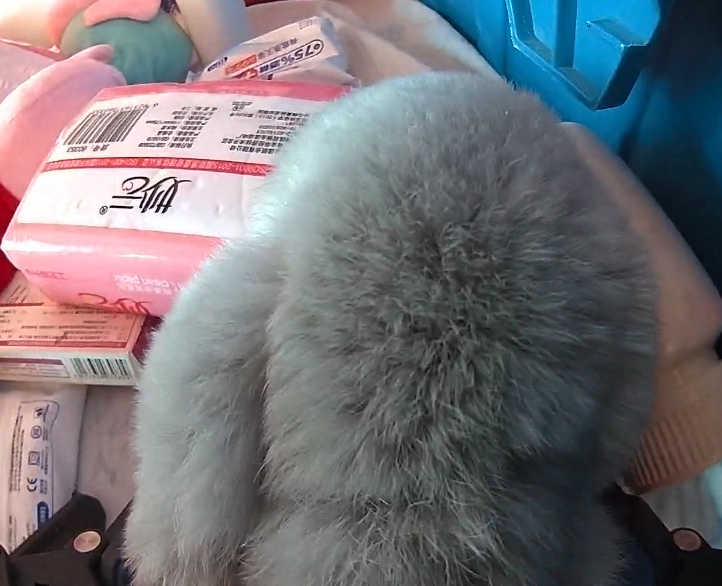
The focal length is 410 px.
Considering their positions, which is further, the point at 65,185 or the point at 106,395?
the point at 106,395

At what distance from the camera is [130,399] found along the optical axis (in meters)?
0.131

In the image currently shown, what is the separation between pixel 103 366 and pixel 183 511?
0.095 meters

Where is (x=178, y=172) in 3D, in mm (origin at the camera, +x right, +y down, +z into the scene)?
(-49, -33, 100)

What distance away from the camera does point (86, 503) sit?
0.107 meters

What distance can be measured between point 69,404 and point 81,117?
10.7cm

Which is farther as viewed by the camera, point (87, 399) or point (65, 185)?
point (87, 399)

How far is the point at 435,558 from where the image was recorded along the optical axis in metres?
0.040

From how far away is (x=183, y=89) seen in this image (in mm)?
122

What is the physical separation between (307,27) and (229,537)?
25.2cm

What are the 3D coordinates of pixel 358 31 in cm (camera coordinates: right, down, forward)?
(-0.4, -16.6, 22.2)

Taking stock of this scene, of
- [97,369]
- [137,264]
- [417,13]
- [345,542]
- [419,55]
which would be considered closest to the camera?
[345,542]

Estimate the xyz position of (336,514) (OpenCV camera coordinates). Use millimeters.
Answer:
(-3, 26, 44)

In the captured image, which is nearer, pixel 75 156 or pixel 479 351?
pixel 479 351

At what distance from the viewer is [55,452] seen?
0.396 ft

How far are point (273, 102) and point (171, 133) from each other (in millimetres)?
33

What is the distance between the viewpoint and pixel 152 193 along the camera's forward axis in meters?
0.097

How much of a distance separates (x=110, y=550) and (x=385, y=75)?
21.4 cm

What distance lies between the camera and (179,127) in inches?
4.32

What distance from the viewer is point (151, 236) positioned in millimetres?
92

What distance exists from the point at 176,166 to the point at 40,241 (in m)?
0.045

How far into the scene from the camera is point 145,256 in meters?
0.090

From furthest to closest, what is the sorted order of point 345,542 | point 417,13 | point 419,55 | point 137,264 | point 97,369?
1. point 417,13
2. point 419,55
3. point 97,369
4. point 137,264
5. point 345,542
